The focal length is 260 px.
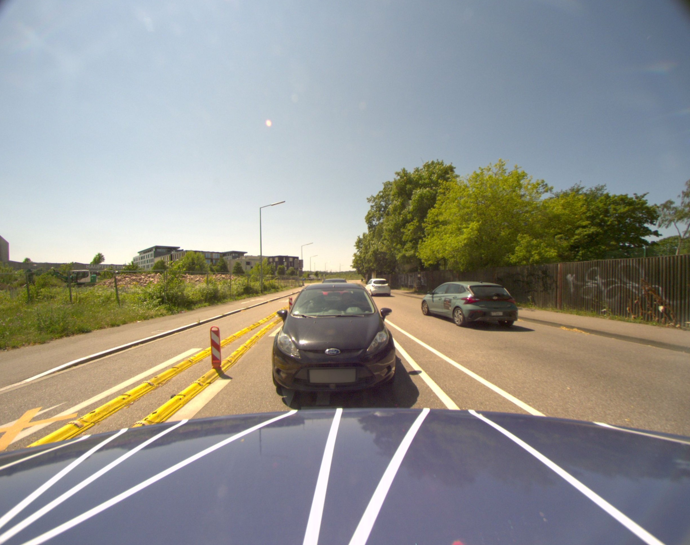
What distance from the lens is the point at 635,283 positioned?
8506 mm

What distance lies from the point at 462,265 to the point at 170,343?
54.3ft

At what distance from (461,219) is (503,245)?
8.64 feet

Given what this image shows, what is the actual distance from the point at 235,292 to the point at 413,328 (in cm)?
1548

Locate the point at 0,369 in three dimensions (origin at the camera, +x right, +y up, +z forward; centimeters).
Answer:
(-666, -188, 477)

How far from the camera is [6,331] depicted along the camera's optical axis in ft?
21.3

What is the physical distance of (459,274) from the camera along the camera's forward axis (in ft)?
60.8

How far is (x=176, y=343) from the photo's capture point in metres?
6.86

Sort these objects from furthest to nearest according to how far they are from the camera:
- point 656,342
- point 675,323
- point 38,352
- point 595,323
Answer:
1. point 595,323
2. point 675,323
3. point 656,342
4. point 38,352

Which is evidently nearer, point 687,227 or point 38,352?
point 38,352

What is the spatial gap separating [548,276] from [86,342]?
16.8 metres

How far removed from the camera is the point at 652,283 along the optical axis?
8.09 meters

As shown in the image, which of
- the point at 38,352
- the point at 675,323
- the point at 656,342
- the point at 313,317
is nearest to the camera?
the point at 313,317

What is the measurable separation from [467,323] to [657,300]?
5731 millimetres

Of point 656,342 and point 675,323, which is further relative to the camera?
point 675,323

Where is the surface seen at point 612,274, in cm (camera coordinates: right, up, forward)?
(929, -7, 915)

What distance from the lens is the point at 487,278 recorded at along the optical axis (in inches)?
620

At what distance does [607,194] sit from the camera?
46.1 m

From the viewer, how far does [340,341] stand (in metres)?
3.19

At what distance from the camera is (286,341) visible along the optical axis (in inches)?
130

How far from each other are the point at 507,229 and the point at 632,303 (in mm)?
8532

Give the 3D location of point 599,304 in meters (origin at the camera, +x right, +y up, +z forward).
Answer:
(9.22, -1.16, 9.51)

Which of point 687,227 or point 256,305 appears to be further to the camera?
point 687,227
